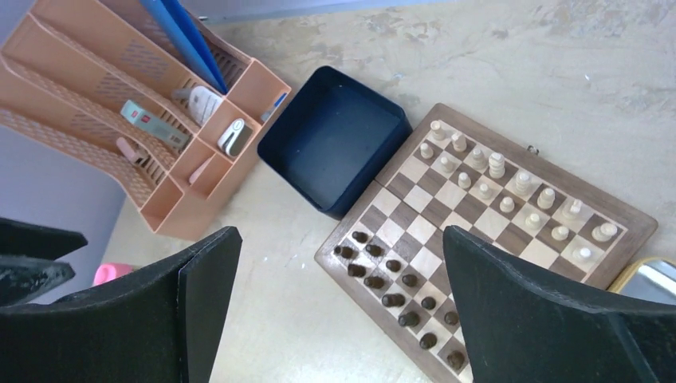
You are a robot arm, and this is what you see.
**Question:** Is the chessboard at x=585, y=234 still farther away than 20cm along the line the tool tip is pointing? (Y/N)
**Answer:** N

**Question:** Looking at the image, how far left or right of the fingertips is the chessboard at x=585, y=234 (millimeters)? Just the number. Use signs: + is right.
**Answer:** +266

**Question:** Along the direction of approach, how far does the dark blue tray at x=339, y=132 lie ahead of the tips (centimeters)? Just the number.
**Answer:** 36.0

